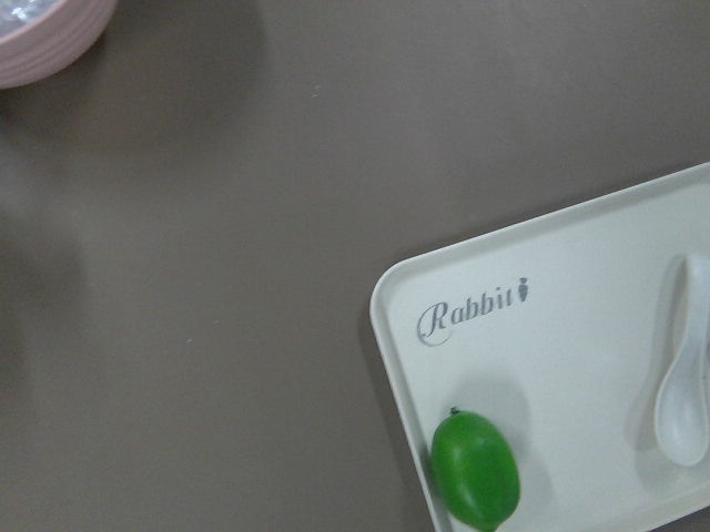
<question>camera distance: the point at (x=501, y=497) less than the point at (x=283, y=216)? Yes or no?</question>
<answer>Yes.</answer>
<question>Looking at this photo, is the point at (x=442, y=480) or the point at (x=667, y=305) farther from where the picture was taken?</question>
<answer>It's the point at (x=667, y=305).</answer>
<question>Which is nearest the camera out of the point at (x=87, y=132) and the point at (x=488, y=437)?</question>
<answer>The point at (x=488, y=437) sits closer.</answer>
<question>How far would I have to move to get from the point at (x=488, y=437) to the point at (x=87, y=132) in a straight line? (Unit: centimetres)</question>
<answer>roughly 34.7 cm</answer>
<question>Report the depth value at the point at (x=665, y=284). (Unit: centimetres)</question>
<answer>Approximately 38.0 cm.</answer>
